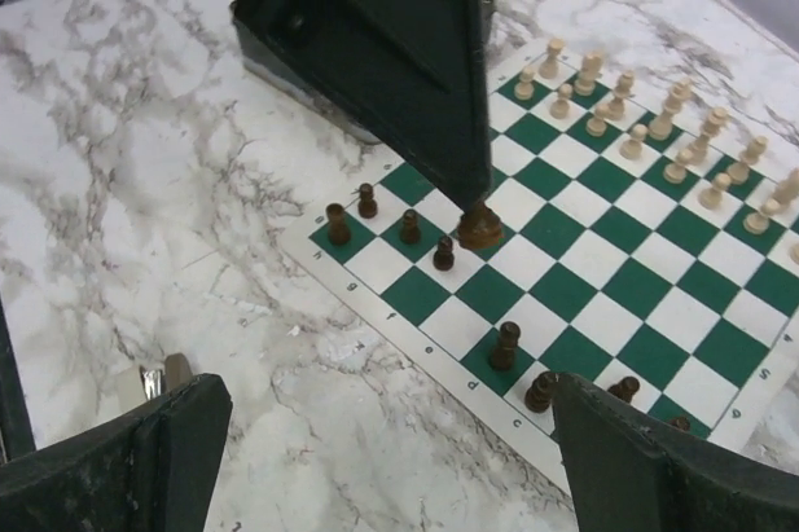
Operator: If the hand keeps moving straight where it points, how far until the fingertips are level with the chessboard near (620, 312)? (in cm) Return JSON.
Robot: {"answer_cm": 17.1}
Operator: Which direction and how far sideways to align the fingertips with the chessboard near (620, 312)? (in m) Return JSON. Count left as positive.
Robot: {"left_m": -0.154}
